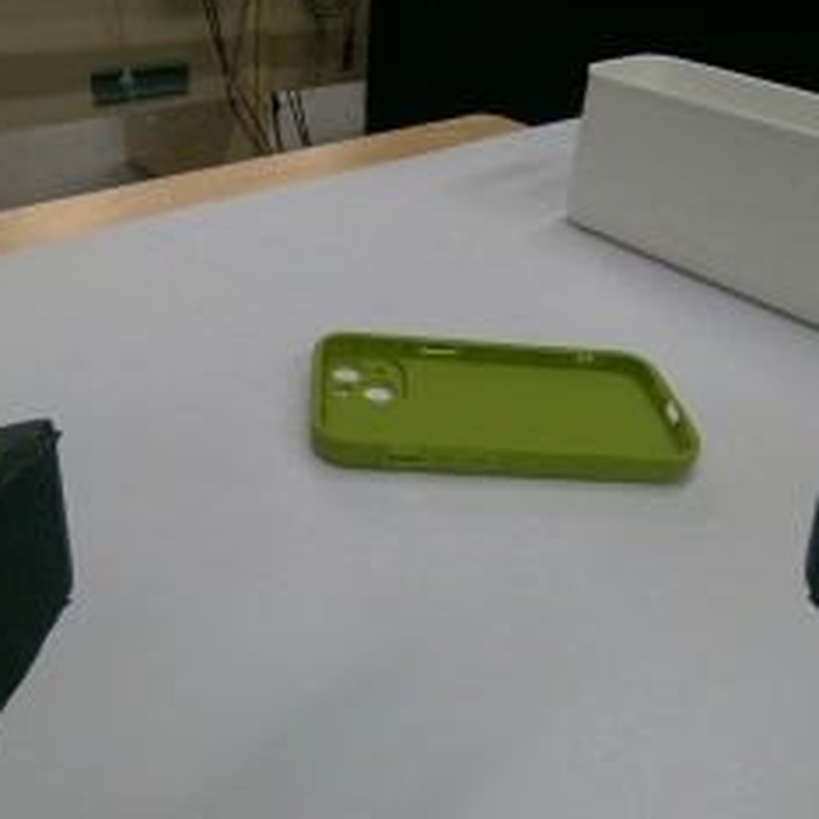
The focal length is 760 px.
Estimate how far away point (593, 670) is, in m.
0.22
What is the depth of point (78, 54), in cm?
138.4
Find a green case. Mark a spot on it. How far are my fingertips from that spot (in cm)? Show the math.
Where the fingertips would meet: pixel (422, 449), depth ≈ 11.4 cm
Green case: pixel (425, 404), depth ≈ 31.6 cm
Ahead = object depth − fingertip depth = 31.6 − 11.4 = 20.2 cm
Right of the fingertips ≈ 1.8 cm
Down from the fingertips ≈ -0.5 cm
Distance = √(ahead² + right² + down²) = √(20.2² + 1.8² + (-0.5)²) = 20.3 cm
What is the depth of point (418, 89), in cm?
145.6
